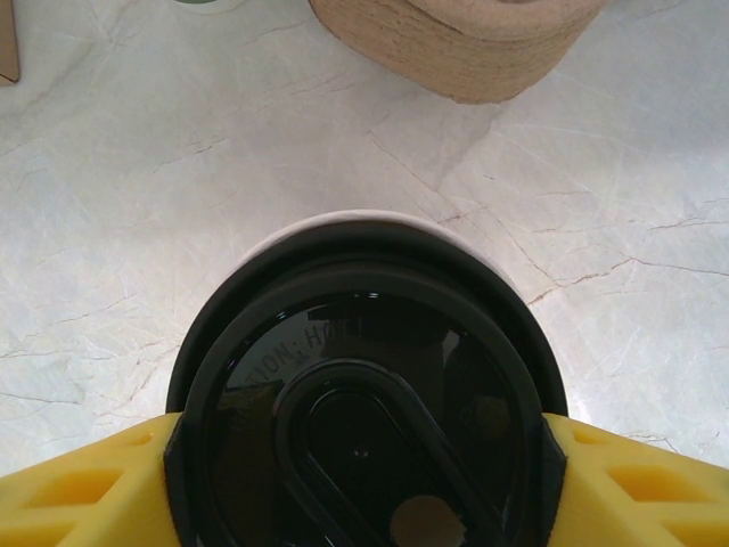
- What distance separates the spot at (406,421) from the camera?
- 8.2 cm
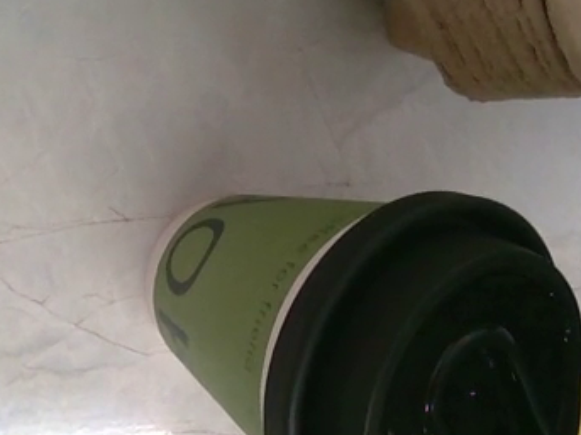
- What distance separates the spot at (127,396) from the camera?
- 23.3 cm
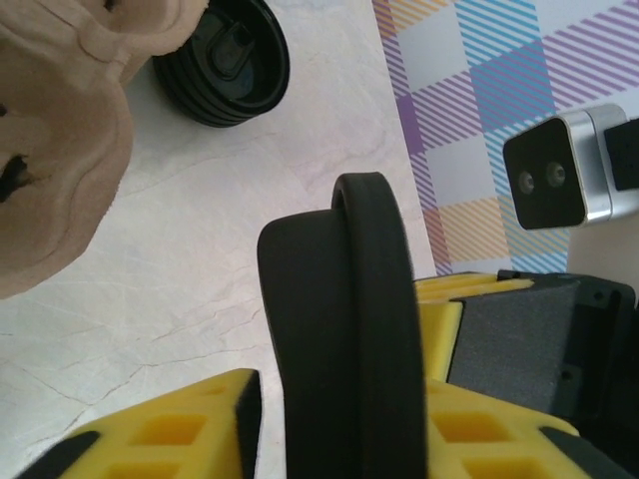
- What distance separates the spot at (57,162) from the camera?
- 15.5 cm
